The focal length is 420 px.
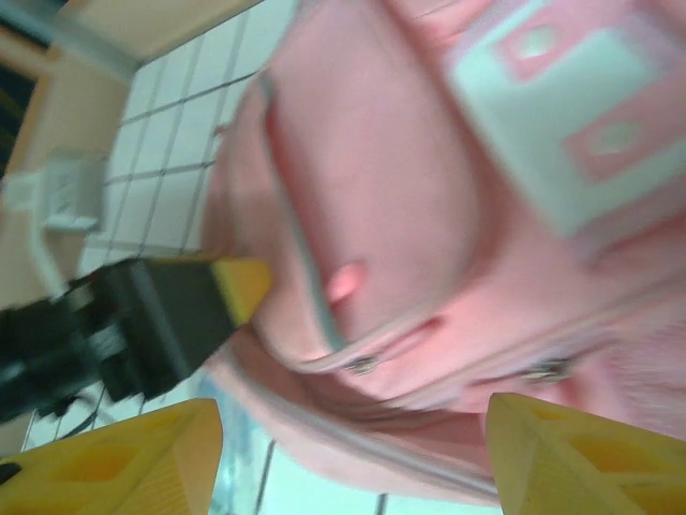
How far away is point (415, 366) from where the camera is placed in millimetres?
182

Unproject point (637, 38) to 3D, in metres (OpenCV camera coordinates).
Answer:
(0.102, -0.078, 0.146)

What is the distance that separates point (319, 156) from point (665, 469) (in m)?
0.21

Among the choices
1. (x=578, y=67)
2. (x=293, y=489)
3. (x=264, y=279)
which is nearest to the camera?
(x=578, y=67)

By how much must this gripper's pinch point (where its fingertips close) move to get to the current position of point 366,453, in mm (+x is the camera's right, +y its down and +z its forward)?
(9, 53, 99)

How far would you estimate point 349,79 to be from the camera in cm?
24.4

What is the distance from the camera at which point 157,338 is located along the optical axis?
0.19 metres

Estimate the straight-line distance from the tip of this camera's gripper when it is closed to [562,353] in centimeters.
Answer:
9.2

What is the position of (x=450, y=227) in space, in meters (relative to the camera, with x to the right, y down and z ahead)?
(0.046, -0.014, 0.179)

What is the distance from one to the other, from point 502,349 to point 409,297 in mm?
42

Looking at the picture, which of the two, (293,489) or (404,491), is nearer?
(404,491)

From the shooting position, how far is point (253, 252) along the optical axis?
256 millimetres

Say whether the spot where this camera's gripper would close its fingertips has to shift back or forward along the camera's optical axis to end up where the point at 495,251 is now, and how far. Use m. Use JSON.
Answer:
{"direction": "forward", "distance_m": 0.070}

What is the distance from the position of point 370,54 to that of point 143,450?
0.23 metres

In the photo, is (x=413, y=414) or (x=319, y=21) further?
(x=319, y=21)

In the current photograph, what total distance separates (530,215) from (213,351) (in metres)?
0.15

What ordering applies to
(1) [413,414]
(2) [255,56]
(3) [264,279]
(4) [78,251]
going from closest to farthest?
1. (1) [413,414]
2. (3) [264,279]
3. (2) [255,56]
4. (4) [78,251]

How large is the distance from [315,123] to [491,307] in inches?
6.12

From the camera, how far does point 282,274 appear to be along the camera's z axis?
23.2 cm

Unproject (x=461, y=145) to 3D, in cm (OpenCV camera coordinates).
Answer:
(5.2, -5.1, 18.5)

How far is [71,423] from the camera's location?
533 millimetres

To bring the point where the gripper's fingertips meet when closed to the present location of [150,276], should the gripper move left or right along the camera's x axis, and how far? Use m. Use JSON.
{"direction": "left", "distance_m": 0.088}

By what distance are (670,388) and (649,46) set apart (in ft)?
0.37

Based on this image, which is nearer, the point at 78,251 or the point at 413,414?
the point at 413,414

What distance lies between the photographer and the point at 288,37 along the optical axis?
11.39 inches

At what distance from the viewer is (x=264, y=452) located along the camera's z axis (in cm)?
31.2

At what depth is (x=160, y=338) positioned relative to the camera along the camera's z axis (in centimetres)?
19.2
